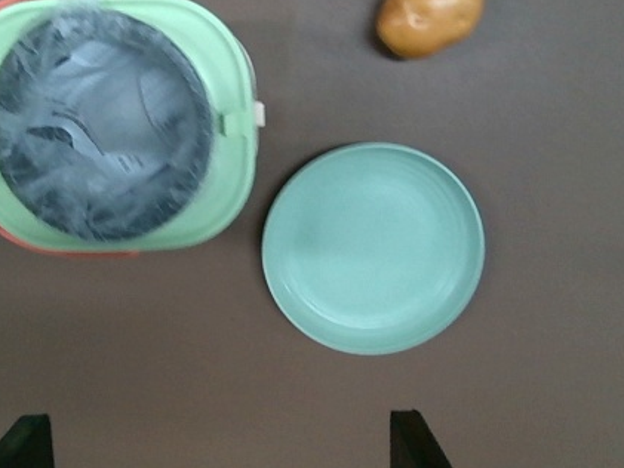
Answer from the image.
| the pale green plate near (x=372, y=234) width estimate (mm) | 198 |
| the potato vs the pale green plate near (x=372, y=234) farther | pale green plate |
